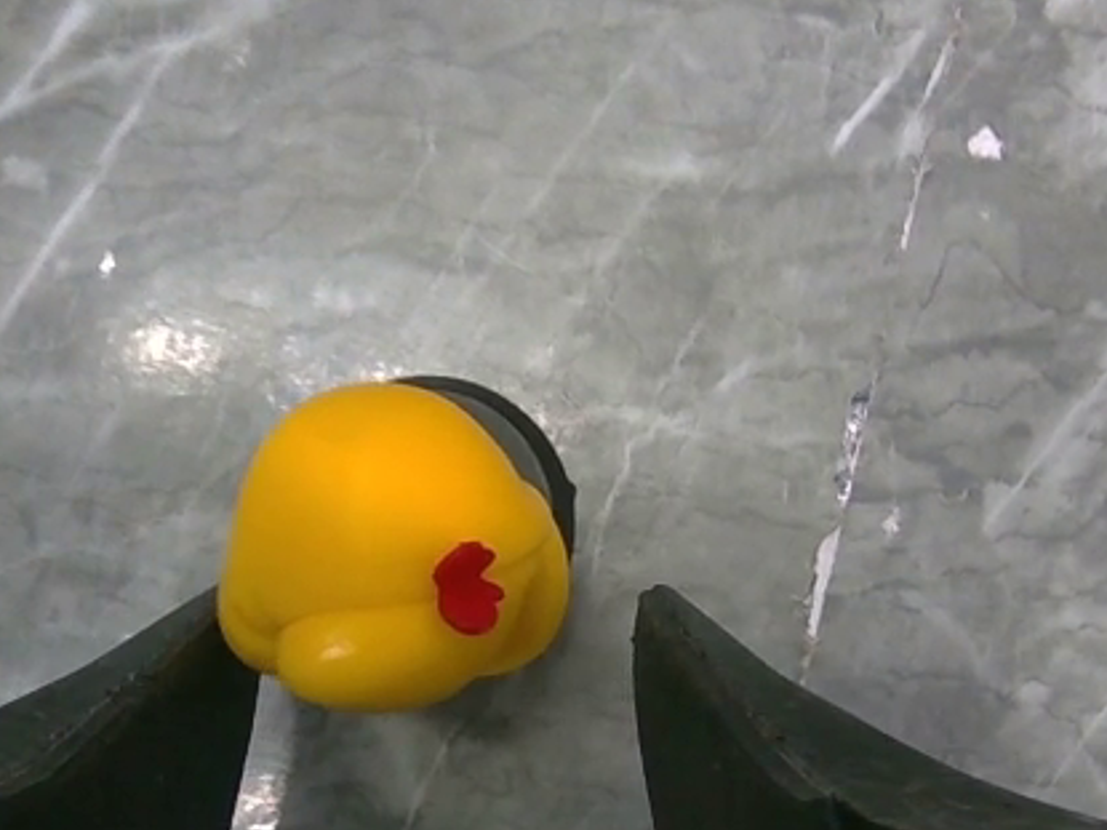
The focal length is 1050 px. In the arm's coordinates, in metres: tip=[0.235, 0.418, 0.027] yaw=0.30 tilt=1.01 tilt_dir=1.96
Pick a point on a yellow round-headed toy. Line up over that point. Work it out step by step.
Yellow round-headed toy: pixel (393, 575)
Going straight down, the gripper lands at: (438, 613)
Gap right in the picture ≈ 0.003 m
Gap up in the picture ≈ 0.003 m
Picture right, in the arm's axes = (cos(yaw), sin(yaw)) = (cos(0.30), sin(0.30)) = (0.955, 0.296)
Picture up, in the arm's axes = (-sin(yaw), cos(yaw)) = (-0.296, 0.955)
Move = gap right × picture right + gap up × picture up = 0.003 × (0.955, 0.296) + 0.003 × (-0.296, 0.955) = (0.002, 0.004) m
Target = tip + move = (0.235, 0.418) + (0.002, 0.004) = (0.237, 0.422) m
Length of the move = √(0.002² + 0.004²) = 0.004 m
Already lined up (within 0.02 m)? 0.004 < 0.02, so yes
